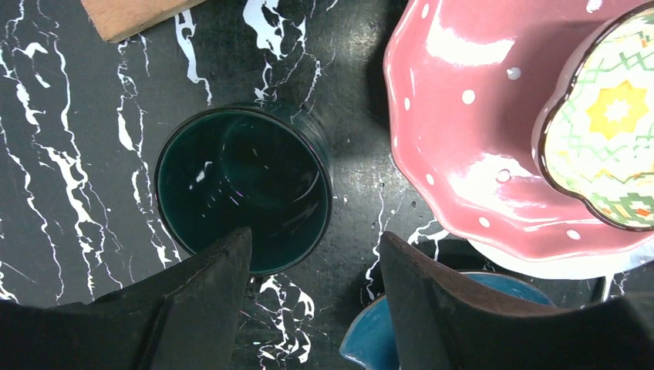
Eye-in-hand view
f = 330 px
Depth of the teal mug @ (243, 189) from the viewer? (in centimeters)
It's roughly 24.6 centimeters from the lens.
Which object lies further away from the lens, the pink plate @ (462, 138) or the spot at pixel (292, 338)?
The spot at pixel (292, 338), it's more distant.
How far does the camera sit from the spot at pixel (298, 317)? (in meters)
Maybe 0.288 meters.
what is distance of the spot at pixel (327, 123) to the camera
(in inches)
Roughly 9.1 inches.
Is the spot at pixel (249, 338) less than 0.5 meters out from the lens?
yes
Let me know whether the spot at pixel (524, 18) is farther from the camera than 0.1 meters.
yes
